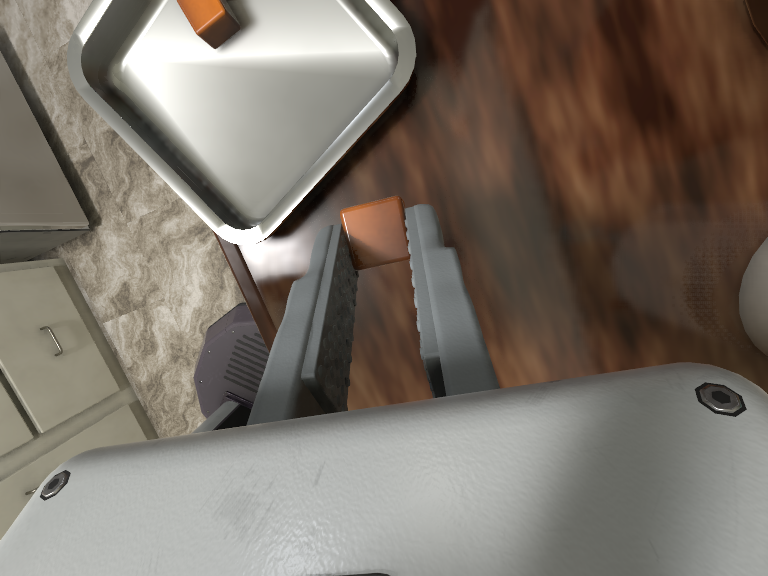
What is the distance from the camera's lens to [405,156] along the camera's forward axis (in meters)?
0.227

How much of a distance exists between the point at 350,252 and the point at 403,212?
0.025 m

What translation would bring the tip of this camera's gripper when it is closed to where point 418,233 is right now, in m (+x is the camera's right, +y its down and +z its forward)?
(0.013, 0.011, -0.036)

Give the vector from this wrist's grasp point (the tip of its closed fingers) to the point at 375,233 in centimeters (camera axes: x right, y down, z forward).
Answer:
(-0.2, 0.8, -2.0)

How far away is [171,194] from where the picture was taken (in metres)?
1.201

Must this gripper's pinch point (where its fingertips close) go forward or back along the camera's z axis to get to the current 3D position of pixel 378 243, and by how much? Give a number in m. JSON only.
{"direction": "back", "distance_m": 0.020}

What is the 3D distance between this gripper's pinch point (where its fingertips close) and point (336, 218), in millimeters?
105

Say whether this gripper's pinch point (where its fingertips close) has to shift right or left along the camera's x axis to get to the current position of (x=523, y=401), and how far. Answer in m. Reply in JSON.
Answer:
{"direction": "right", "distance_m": 0.020}

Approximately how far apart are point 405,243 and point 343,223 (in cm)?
2.4

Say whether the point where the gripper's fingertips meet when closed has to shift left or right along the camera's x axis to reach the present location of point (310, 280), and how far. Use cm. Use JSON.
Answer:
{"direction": "left", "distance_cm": 2.1}

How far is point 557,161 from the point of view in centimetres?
21.7

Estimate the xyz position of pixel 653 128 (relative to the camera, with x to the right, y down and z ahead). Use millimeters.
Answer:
(168, -100, 208)

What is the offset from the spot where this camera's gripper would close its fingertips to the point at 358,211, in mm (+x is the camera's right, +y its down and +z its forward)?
(-8, 0, -21)

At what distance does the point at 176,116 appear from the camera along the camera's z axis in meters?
0.237

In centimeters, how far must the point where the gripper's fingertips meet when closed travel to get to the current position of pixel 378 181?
10.0

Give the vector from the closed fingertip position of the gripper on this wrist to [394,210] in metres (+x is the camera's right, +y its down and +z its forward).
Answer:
(0.005, 0.000, -0.023)

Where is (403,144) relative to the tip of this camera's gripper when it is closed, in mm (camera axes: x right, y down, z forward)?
(15, -69, 83)

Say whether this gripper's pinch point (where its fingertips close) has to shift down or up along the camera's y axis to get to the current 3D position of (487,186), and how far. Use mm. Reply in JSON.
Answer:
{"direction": "up", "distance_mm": 40}

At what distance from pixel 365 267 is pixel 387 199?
0.026 meters

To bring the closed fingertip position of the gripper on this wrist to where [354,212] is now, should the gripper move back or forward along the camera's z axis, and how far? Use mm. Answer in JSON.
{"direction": "back", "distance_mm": 21}
